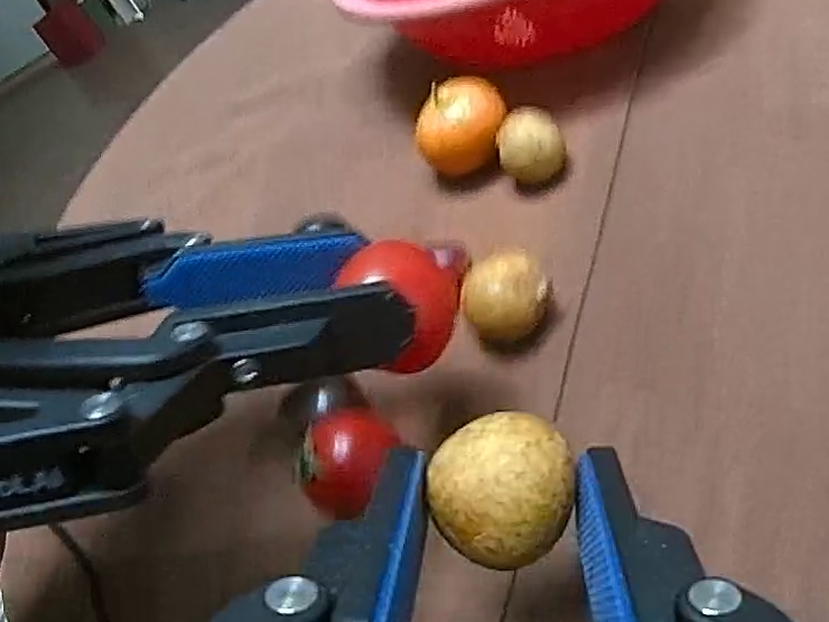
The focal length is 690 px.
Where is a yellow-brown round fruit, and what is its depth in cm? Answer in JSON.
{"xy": [500, 489], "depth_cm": 10.9}
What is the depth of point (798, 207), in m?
0.203
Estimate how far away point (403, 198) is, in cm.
27.8
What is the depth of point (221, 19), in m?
2.175
